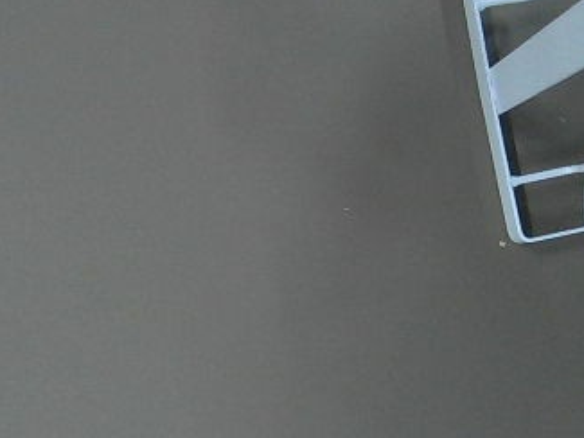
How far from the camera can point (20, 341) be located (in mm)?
357

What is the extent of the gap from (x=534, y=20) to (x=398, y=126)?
0.252 ft

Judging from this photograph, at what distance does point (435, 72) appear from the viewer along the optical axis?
1.238 ft

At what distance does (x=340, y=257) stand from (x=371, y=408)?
6.8 centimetres

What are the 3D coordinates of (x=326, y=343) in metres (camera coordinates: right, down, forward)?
(0.015, 0.055, 0.367)

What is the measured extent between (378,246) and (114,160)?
0.122 meters

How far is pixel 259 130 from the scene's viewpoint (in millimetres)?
370

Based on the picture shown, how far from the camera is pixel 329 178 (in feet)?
1.218

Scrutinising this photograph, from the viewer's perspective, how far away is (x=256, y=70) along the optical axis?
37.2 cm

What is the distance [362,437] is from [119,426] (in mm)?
107

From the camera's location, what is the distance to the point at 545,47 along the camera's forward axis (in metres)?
0.307

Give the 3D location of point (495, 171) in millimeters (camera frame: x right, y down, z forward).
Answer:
(90, -21, 377)

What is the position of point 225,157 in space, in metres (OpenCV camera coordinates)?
(-0.029, -0.027, 0.368)

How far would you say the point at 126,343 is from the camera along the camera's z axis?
36.1 centimetres

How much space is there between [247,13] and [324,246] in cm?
10.7

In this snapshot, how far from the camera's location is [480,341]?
0.372 metres

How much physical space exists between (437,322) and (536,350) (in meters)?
0.046

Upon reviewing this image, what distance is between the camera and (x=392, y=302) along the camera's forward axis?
1.214 ft
